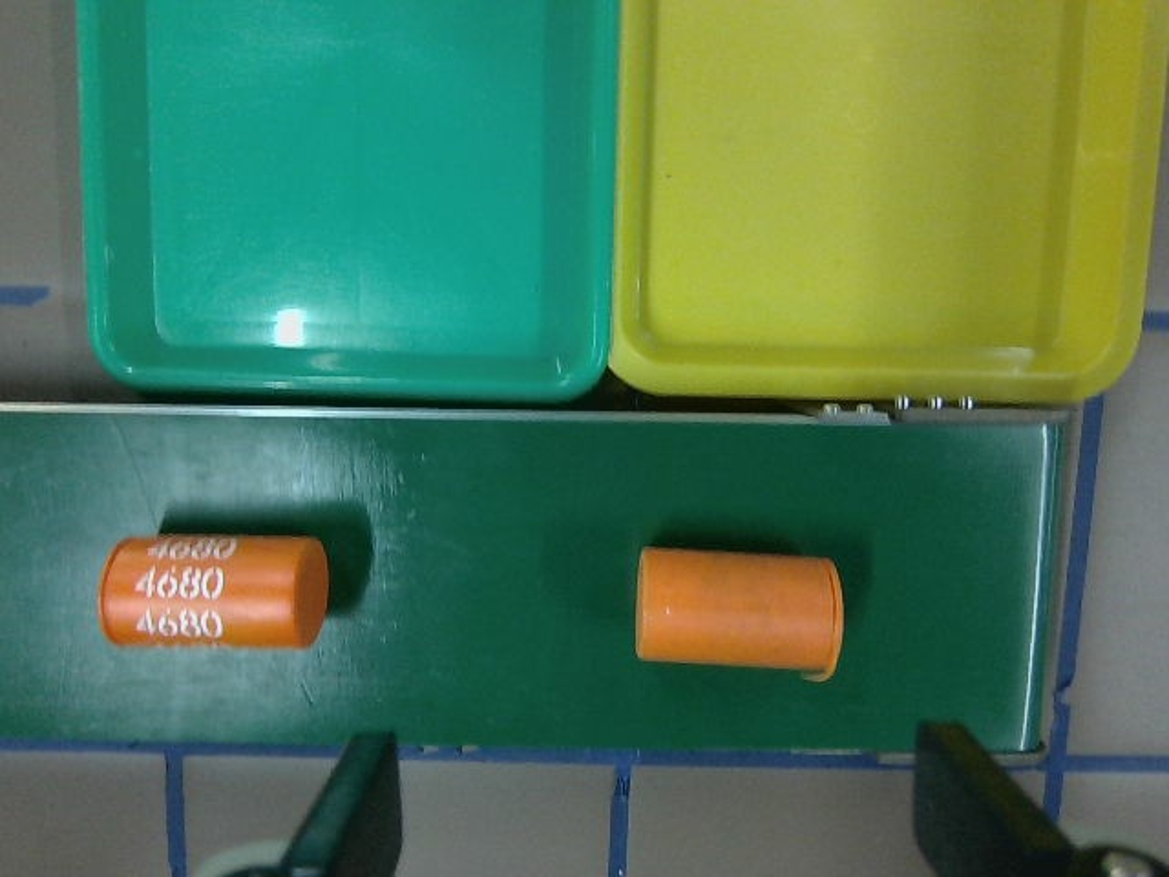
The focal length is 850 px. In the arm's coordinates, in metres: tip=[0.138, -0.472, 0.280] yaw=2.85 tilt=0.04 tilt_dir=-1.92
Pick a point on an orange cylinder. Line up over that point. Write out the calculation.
Orange cylinder: pixel (172, 589)
Going straight down, the gripper lands at: (615, 533)
Gap right in the image ≈ -0.188 m
Gap up in the image ≈ -0.015 m
Image right, in the arm's axes = (cos(yaw), sin(yaw)) = (cos(2.85), sin(2.85)) = (-0.958, 0.287)
Image up, in the arm's axes = (-sin(yaw), cos(yaw)) = (-0.287, -0.958)
Move = gap right × image right + gap up × image up = -0.188 × (-0.958, 0.287) + (-0.015) × (-0.287, -0.958) = (0.184, -0.040) m
Target = tip + move = (0.138, -0.472) + (0.184, -0.040) = (0.322, -0.512) m
Distance to move = √(0.184² + (-0.040)²) = 0.188 m
Lined up already (within 0.02 m)? 0.188 ≥ 0.02, so no
